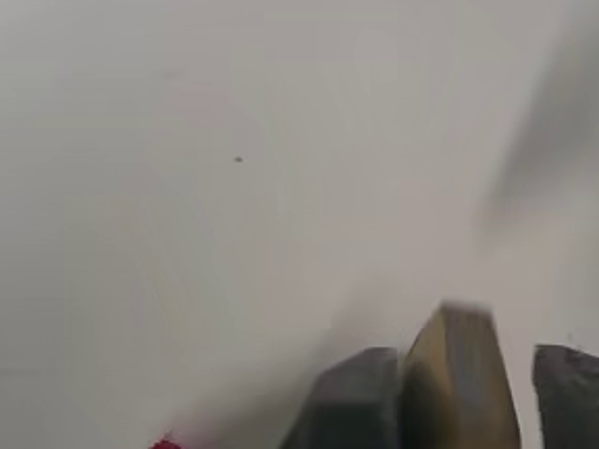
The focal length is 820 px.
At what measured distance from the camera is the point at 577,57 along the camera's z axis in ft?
0.705

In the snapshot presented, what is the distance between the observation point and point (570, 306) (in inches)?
6.21

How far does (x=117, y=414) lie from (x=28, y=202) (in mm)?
33

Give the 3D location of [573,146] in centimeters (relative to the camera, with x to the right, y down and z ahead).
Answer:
(6.5, -1.9, 19.0)

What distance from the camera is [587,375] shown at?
0.081 m

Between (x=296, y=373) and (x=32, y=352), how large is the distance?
0.121ft

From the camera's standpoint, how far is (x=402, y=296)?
0.140 meters

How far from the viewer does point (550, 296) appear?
15.7 cm

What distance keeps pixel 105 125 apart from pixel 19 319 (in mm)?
37

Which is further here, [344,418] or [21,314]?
[21,314]

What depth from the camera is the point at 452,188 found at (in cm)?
16.2

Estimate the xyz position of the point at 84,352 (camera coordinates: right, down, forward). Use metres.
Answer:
(-0.028, 0.017, 0.111)

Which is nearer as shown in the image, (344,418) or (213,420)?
(344,418)

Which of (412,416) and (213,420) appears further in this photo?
(213,420)

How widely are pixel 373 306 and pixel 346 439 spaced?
6.2 cm

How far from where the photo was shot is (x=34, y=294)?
113 mm

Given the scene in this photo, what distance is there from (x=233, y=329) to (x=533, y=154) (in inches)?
3.57

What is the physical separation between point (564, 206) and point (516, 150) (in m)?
0.016

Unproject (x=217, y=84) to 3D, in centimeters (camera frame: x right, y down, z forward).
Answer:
(-1.4, -2.4, 14.9)

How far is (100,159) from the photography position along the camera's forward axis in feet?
0.426

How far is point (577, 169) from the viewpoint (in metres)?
0.186
